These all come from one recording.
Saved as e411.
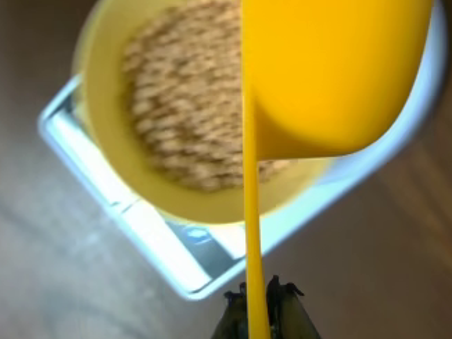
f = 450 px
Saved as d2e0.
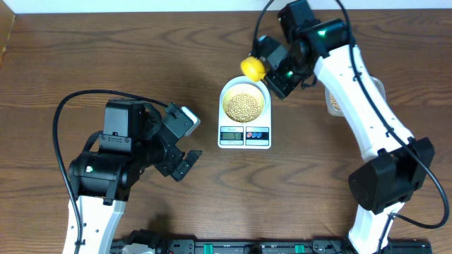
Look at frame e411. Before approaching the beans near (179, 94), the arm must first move 3.6 cm left and 1.1 cm up.
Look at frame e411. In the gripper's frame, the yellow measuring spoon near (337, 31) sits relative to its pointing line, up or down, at 5.7 cm up.
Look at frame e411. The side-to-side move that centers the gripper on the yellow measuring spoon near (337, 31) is 1.9 cm right.
